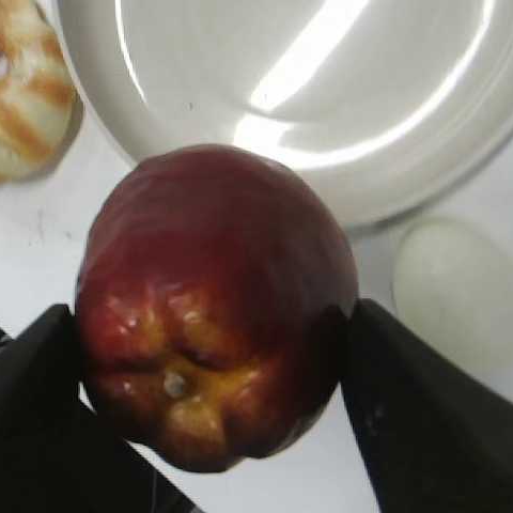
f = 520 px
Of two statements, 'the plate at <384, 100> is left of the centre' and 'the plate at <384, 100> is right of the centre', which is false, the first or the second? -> The first.
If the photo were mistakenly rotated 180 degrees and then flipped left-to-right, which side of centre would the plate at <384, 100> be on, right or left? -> Right.
